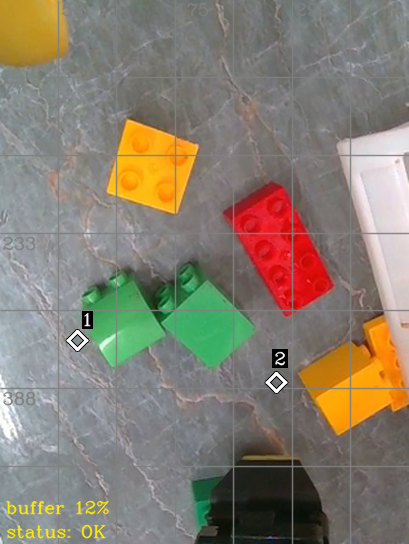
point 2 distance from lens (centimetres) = 31
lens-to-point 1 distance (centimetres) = 28
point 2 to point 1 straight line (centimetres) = 12
